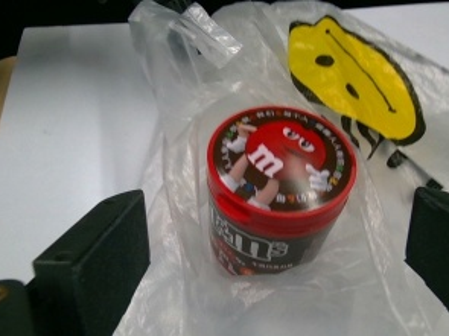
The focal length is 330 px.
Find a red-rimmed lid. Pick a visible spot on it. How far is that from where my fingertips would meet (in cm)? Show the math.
Where the fingertips would meet: pixel (275, 201), depth ~ 11.2 cm
Red-rimmed lid: pixel (282, 164), depth ~ 13.5 cm
Forward = object depth - fingertip depth = 13.5 - 11.2 = 2.3 cm
Right of the fingertips ~ 0.5 cm
Down from the fingertips ~ -1.4 cm
Total distance = sqrt(forward**2 + right**2 + down**2) = sqrt(2.3**2 + 0.5**2 + (-1.4)**2) = 2.7 cm
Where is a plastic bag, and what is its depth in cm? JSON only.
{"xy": [344, 310], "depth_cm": 17.7}
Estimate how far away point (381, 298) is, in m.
0.18
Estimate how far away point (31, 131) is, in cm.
24.1
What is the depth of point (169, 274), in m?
0.18
